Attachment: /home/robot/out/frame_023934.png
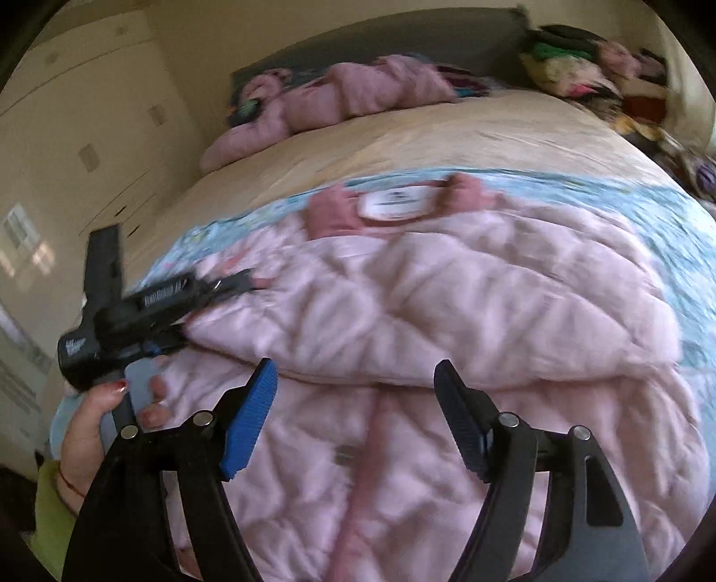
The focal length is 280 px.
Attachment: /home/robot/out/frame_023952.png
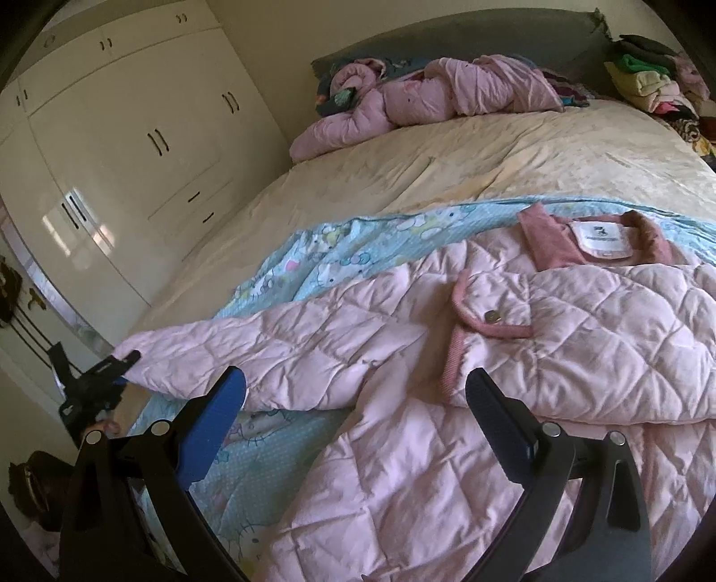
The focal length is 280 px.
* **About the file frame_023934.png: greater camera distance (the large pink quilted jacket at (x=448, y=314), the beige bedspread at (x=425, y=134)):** beige bedspread
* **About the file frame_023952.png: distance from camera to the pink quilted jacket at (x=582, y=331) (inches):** 6.3
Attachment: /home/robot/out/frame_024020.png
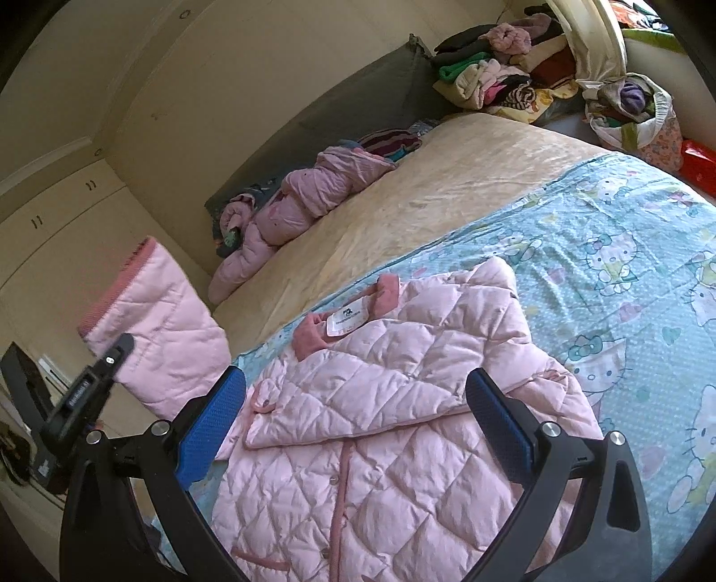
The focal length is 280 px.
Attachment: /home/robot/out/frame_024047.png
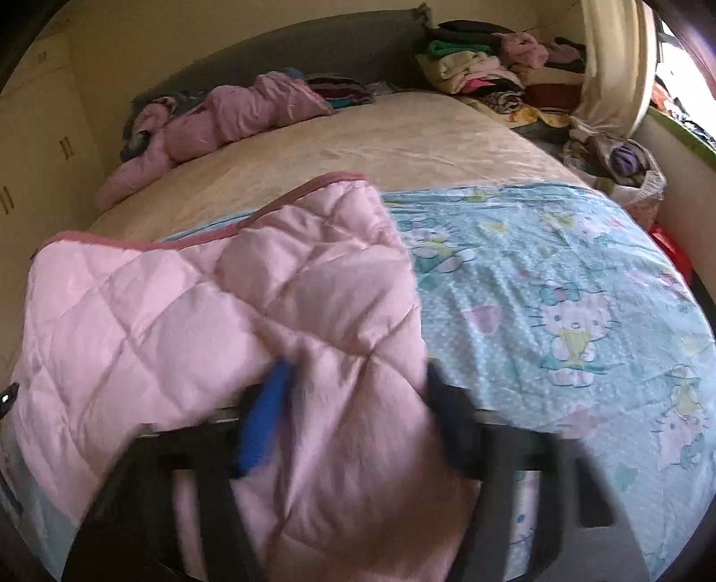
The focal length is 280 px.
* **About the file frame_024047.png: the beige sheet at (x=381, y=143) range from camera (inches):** 22.1
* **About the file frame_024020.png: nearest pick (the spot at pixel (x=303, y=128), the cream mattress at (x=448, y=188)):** cream mattress at (x=448, y=188)
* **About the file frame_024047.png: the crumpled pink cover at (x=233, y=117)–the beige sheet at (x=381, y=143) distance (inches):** 29.0
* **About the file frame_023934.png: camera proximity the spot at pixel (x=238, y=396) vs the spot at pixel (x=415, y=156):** spot at pixel (x=238, y=396)
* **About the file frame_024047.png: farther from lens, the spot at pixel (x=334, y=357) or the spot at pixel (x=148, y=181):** spot at pixel (x=148, y=181)
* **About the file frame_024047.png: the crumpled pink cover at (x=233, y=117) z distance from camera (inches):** 34.0
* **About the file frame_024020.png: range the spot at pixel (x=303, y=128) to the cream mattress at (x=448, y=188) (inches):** 57.0
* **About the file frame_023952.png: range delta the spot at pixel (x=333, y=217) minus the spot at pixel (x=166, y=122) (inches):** -28.2
